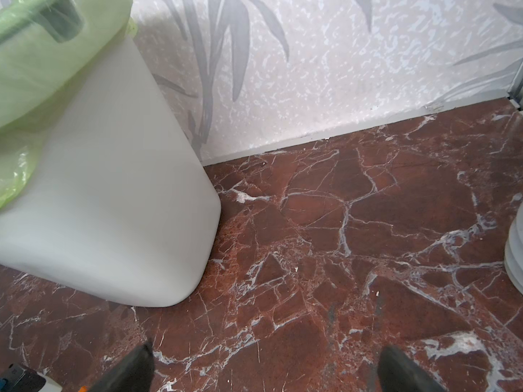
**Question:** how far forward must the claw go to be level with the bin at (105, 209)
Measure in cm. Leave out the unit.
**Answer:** 13.3

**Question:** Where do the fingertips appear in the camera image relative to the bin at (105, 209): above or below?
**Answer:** below

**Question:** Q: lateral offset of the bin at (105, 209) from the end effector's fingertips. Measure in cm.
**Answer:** left: 13.4

